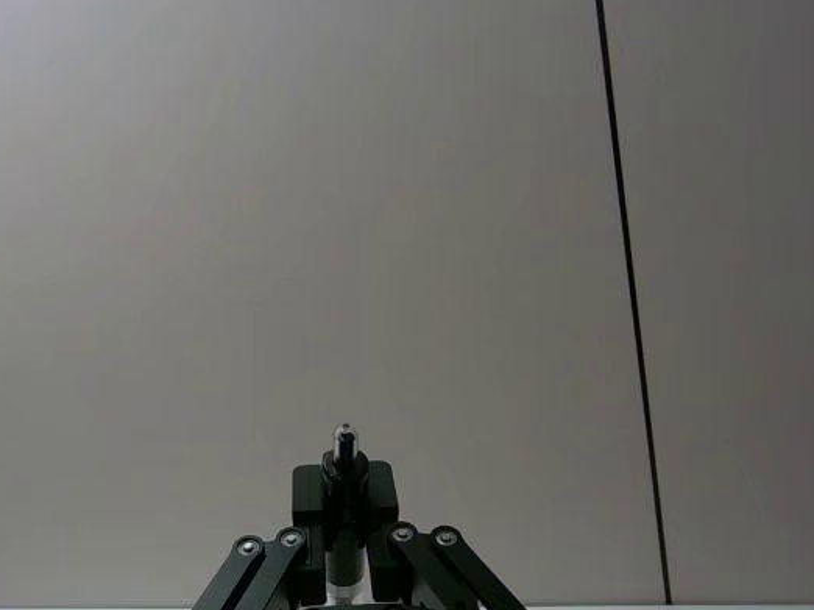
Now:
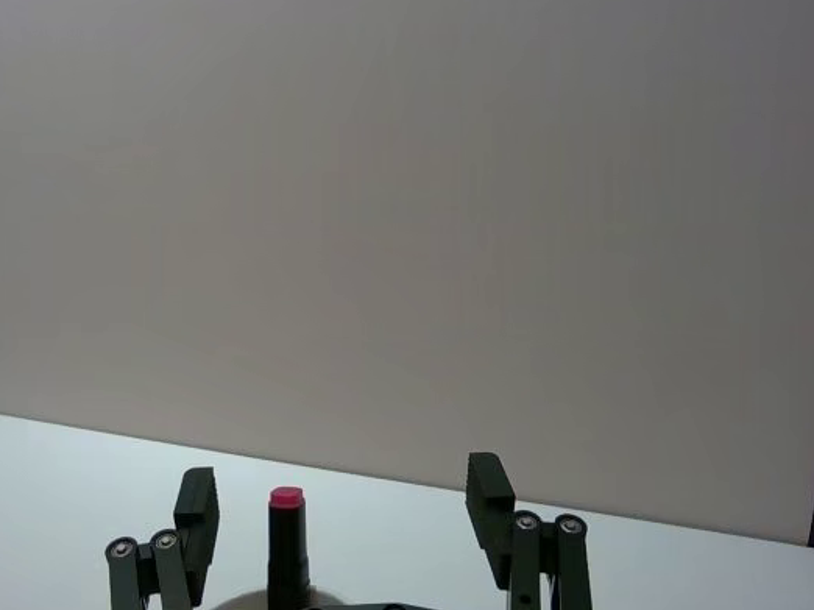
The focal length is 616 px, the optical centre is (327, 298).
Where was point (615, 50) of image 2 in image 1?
[469, 279]
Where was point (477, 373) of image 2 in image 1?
[419, 513]
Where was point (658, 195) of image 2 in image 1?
[523, 373]
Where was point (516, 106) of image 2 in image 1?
[406, 321]
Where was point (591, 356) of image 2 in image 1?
[502, 489]
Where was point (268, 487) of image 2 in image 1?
out of view
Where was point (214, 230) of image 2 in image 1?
[178, 428]
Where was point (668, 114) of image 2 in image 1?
[516, 319]
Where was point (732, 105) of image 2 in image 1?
[558, 310]
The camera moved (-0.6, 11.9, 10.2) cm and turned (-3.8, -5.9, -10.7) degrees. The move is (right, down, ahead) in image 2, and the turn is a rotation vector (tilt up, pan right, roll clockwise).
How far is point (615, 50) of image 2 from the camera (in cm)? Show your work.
In image 1: (469, 279)
Lens distortion: small
Corrected for the turn = (469, 279) rotated by (3.8, 5.9, 10.7) degrees = (543, 271)
Disparity in y = 271 - 50 = 221 px
Pixels from centre = 271 - 298 = -27 px
Depth = (focal length * move down - pixels from centre * move ahead) / disparity = (616 * 11.9 - (-27) * 10.2) / 221 = (7330.4 - (-275.4)) / 221 = 7605.8 / 221 = 34.4 cm
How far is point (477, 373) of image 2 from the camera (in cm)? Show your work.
In image 1: (419, 513)
Lens distortion: small
Corrected for the turn = (419, 513) rotated by (3.8, 5.9, 10.7) degrees = (444, 491)
Disparity in y = 491 - 373 = 118 px
Pixels from centre = 491 - 298 = 193 px
Depth = (focal length * move down - pixels from centre * move ahead) / disparity = (616 * 11.9 - 193 * 10.2) / 118 = (7330.4 - 1968.6) / 118 = 5361.8 / 118 = 45.4 cm
